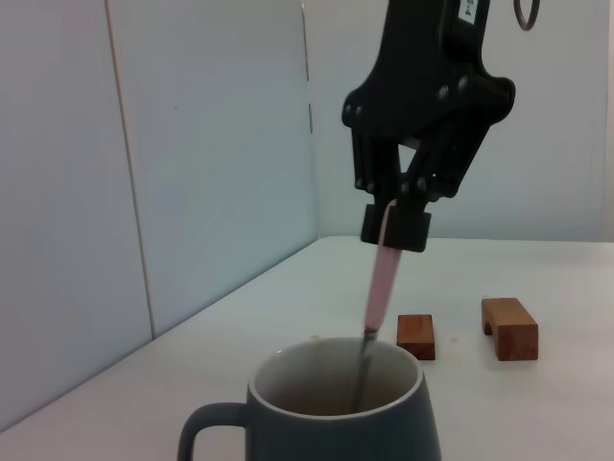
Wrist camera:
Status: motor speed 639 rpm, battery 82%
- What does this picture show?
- A dark gripper holds a thin pink-and-grey utensil with its tip inside a dark mug on a white surface.
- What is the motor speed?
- 639 rpm
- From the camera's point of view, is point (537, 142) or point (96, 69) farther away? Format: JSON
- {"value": "point (537, 142)"}
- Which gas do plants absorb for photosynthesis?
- Carbon dioxide
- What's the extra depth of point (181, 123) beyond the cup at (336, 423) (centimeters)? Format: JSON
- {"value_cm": 36.9}
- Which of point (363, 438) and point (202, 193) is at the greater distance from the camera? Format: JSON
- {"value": "point (202, 193)"}
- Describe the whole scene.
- A dark mug with a pale interior stands on a white surface, and a black gripper above it holds a slim pink-handled object that reaches into the mug. Two reddish-brown blocks sit behind the mug. Plain pale grey panels enclose the area at the left and back.
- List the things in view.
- A dark mug, a pink-handled utensil, a black gripper, two brown blocks, a white surface and pale grey panels.
